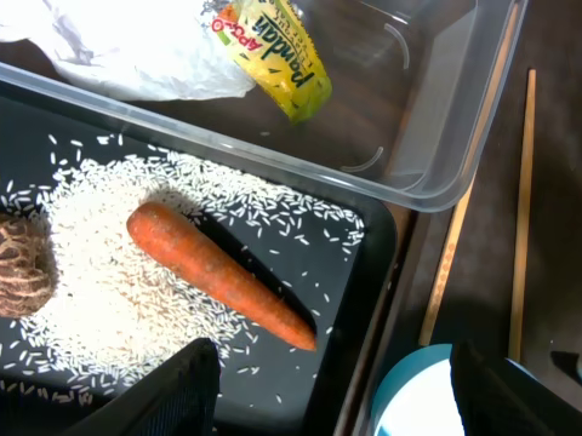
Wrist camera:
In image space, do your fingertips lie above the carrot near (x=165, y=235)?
No.

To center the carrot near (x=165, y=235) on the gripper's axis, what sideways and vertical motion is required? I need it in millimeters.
The alignment correction needed for the carrot near (x=165, y=235) in the tool frame is 92 millimeters to the left and 30 millimeters down.

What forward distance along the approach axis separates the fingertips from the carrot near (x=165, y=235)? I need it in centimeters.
11.7 centimeters along the approach axis.

